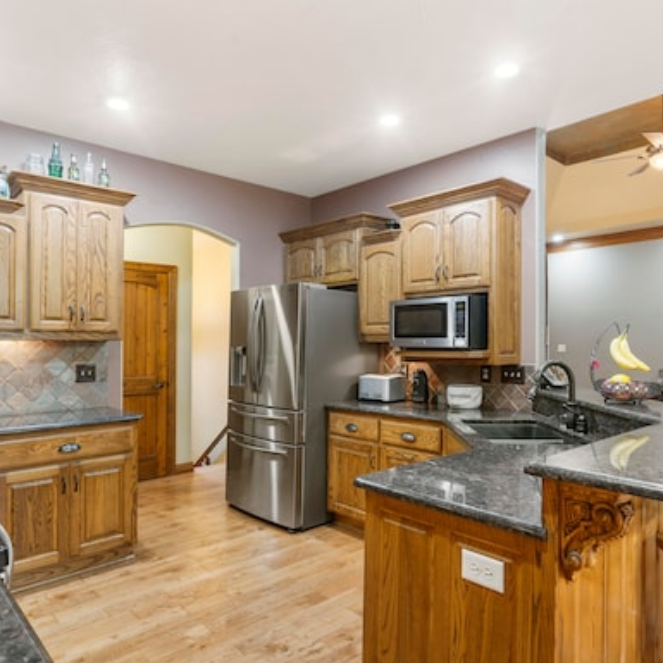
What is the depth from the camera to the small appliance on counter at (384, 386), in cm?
406.2
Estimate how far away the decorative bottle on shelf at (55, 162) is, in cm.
329.1
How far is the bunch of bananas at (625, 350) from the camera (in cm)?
316.2
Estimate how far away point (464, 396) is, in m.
3.70
